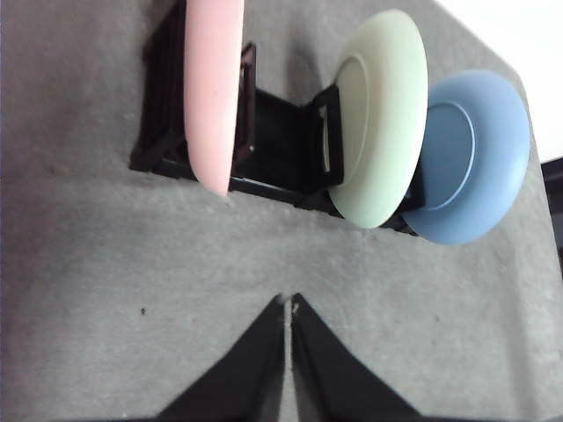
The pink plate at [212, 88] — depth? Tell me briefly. The pink plate at [212, 88] lies at roughly 21.5 cm from the camera.
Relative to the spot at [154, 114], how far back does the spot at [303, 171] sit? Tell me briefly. The extra depth of the spot at [303, 171] over the spot at [154, 114] is 12.8 cm.
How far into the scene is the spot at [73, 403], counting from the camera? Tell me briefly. Along the camera's viewing axis, the spot at [73, 403] is 26.6 cm out.
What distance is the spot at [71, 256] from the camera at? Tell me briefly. From where the picture was taken, the spot at [71, 256] is about 28.6 cm away.
